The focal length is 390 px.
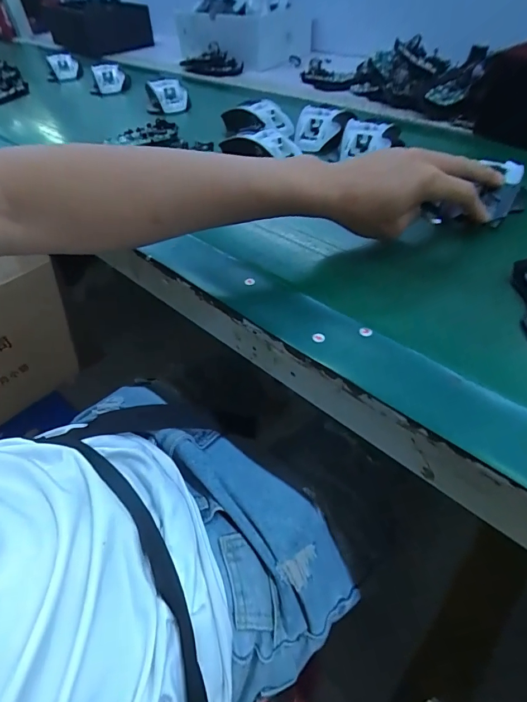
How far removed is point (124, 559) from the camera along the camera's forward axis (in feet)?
0.842

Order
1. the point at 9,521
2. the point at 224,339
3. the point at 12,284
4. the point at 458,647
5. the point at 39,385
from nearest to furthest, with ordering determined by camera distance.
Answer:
the point at 9,521 → the point at 224,339 → the point at 12,284 → the point at 39,385 → the point at 458,647

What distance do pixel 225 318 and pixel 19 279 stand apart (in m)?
0.369

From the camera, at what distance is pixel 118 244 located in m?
0.287

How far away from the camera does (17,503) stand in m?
0.252

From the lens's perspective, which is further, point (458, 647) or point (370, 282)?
point (458, 647)

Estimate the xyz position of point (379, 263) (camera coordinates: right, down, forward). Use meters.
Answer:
(0.111, -0.083, 0.374)

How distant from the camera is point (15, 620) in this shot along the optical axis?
200 millimetres

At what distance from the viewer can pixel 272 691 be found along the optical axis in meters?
0.323

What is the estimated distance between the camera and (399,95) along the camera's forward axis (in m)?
0.602

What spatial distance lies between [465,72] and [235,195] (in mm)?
507

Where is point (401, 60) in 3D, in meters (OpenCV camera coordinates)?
(0.220, -0.463, 0.627)

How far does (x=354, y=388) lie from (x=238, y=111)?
18.32 inches

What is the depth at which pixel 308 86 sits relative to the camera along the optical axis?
0.733 metres

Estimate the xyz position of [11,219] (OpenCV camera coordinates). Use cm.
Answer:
(-16.3, -8.5, 25.4)

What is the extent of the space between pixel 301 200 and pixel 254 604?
313 mm

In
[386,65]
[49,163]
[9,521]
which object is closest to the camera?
[9,521]

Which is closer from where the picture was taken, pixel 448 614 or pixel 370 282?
pixel 370 282

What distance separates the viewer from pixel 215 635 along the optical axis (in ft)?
0.904

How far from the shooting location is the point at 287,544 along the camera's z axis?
0.318 m

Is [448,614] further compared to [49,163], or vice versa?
[448,614]

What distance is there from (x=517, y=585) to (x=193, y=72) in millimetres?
1216

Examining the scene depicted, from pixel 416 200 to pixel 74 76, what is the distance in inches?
33.00
